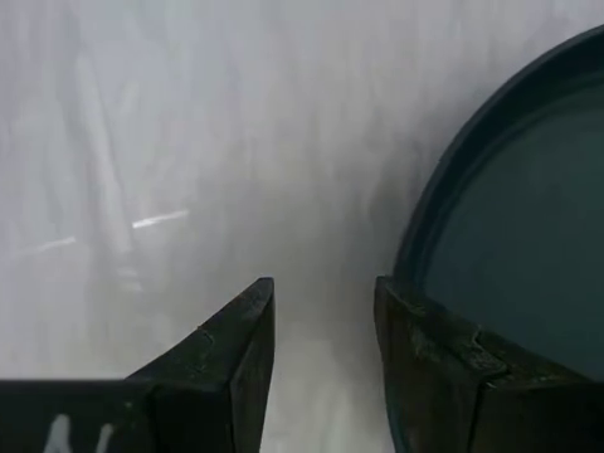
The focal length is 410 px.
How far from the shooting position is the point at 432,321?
0.077m

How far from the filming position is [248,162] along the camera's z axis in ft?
0.488

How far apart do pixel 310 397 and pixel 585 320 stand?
11.0 centimetres

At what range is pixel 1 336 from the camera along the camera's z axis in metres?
0.133

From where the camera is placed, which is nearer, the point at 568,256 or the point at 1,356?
the point at 1,356

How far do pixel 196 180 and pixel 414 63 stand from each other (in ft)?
0.314

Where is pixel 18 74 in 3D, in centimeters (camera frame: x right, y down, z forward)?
(-9.6, -5.1, 13.3)

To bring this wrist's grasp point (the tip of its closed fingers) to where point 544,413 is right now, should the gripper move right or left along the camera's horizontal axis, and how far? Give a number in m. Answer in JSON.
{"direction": "right", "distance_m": 0.021}

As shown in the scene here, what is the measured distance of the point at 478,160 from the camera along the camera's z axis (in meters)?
0.146

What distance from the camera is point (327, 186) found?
0.155 m

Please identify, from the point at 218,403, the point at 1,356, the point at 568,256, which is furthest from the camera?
the point at 568,256

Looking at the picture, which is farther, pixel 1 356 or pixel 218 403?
pixel 1 356

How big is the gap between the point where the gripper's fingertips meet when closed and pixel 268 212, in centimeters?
5.1

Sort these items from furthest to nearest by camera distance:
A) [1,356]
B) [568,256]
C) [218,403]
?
[568,256]
[1,356]
[218,403]

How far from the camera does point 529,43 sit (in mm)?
171

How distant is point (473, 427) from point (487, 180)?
0.108 meters

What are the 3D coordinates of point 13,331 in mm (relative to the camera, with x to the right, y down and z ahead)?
(-98, 36, 133)

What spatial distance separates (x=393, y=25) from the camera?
159 mm

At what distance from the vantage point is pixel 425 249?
0.144 metres

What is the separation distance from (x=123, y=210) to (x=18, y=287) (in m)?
0.043

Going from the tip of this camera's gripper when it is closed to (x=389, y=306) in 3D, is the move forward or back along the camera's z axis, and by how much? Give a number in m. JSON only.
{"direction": "back", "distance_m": 0.019}

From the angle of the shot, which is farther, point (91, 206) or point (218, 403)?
point (91, 206)

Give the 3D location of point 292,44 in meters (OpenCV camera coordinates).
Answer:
(-0.004, -0.067, 0.151)

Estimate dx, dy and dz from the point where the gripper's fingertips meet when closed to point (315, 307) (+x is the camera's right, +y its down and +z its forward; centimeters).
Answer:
(-0.1, 1.0, 4.4)

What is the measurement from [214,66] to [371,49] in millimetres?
60

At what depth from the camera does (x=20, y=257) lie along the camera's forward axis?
134 mm

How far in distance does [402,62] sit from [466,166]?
4.9cm
